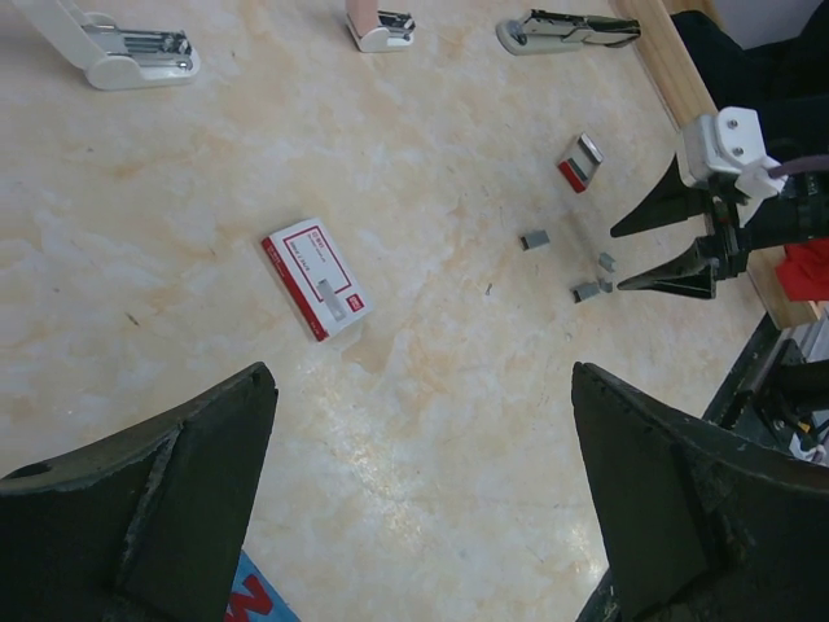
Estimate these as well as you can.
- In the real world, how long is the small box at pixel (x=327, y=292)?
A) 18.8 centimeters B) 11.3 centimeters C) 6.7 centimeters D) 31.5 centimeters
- C)
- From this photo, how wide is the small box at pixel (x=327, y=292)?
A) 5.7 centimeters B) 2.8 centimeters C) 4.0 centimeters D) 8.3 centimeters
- C)
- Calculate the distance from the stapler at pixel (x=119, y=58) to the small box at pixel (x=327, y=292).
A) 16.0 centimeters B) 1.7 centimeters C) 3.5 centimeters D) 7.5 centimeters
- A)
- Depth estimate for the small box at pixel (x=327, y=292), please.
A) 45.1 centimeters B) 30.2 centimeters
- B)
